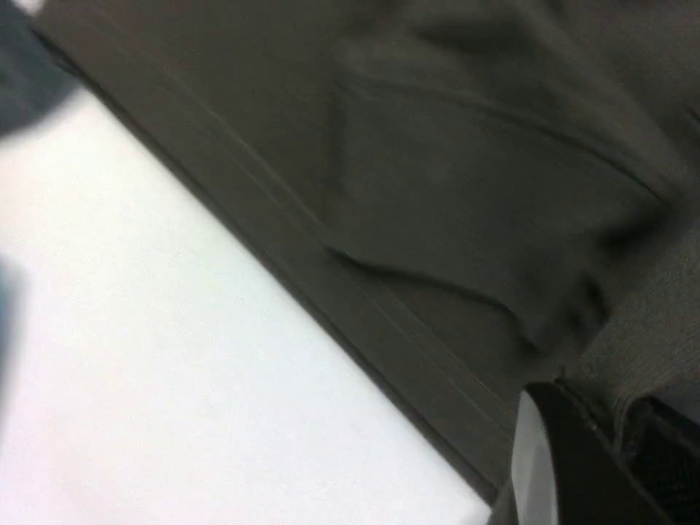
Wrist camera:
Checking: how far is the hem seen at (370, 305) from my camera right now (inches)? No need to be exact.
Approximately 9 inches
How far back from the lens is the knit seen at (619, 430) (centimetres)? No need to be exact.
Approximately 10 centimetres
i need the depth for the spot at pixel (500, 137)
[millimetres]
Approximately 211 millimetres
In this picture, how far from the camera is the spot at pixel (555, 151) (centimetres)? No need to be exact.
Approximately 21 centimetres
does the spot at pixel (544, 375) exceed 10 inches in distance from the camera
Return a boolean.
False
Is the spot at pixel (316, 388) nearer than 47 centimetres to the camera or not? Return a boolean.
True
